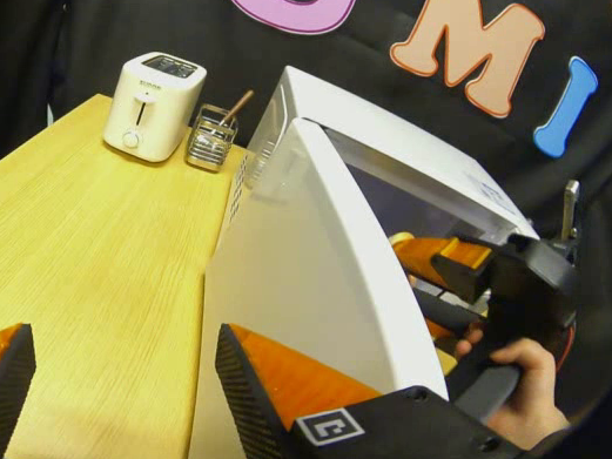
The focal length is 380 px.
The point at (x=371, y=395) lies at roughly 4 inches from the camera.
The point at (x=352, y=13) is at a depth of 26 inches.
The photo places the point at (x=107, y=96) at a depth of 28 inches.
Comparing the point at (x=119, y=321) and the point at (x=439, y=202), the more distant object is the point at (x=439, y=202).
